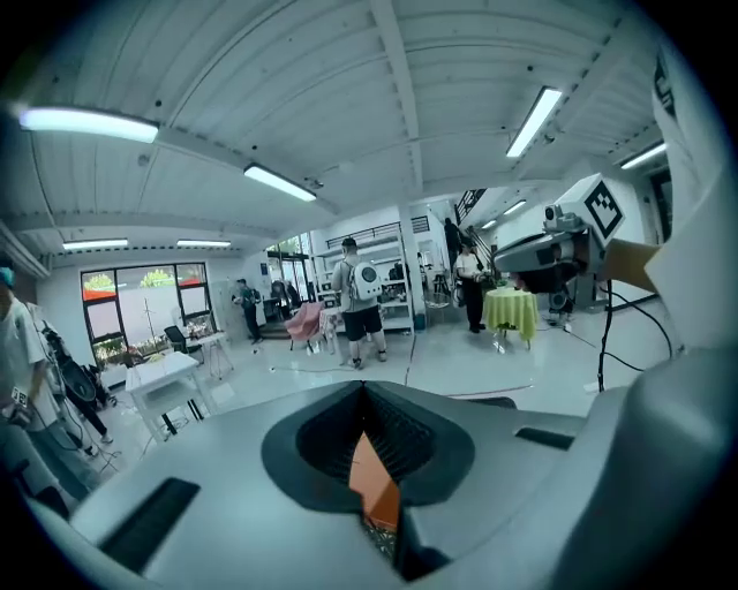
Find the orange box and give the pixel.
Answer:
(375,485)

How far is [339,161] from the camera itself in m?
2.108

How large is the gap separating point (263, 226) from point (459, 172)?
14.536 ft

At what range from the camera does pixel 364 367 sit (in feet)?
7.456

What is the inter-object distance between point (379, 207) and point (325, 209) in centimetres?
112.6

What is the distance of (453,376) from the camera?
5.464 ft

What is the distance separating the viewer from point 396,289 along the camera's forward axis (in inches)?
136.99

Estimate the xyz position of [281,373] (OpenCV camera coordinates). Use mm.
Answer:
(-1241, 1186, 2337)

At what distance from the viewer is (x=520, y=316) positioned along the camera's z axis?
5.072 feet

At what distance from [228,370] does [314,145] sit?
3.741 m

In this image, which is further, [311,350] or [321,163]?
[311,350]

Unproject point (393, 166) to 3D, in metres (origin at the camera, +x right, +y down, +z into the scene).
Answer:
(0.463, -2.059, 2.391)

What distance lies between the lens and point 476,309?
2623 mm

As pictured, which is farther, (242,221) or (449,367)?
(242,221)

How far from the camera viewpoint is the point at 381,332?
7.424 ft

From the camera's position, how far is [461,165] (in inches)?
94.41

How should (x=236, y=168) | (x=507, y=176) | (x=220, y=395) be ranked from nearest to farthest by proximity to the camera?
(x=236, y=168)
(x=220, y=395)
(x=507, y=176)

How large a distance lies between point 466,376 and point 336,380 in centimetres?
151.6
